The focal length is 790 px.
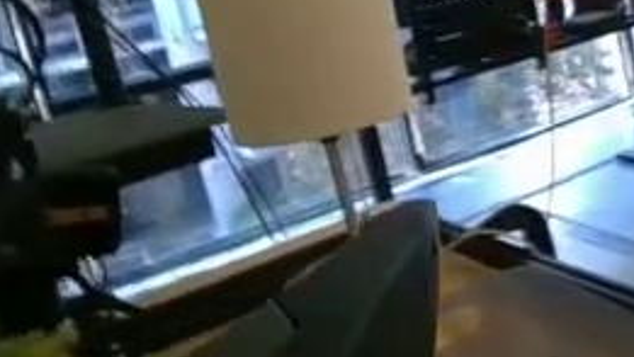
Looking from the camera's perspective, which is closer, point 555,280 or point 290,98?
point 555,280

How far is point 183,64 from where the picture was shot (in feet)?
11.748

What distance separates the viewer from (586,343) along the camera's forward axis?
0.481 meters

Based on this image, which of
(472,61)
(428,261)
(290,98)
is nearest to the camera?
(428,261)

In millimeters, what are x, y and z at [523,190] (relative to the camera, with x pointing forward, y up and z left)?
(3689, -66, -978)

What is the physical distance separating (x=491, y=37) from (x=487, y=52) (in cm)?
4.9

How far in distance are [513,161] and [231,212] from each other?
52.46 inches

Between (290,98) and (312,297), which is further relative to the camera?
(290,98)

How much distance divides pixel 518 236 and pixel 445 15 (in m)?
1.779

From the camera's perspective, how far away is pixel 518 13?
8.042 feet

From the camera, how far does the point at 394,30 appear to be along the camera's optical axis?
67.6 centimetres

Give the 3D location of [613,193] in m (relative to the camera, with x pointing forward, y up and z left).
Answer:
(3.336, -0.077, -1.300)

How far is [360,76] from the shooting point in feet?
2.106

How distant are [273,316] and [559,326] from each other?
0.464 m

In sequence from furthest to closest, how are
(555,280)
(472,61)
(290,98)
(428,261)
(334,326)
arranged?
(472,61)
(290,98)
(555,280)
(428,261)
(334,326)

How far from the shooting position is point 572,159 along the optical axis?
12.506 ft

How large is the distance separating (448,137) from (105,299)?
3136mm

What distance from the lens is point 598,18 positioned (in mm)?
2808

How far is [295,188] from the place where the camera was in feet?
12.457

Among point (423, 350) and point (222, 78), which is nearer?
point (423, 350)

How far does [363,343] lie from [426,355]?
29mm

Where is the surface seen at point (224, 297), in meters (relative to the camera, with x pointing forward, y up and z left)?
(0.811, -0.112, 0.082)

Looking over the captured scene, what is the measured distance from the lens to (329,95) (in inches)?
24.95
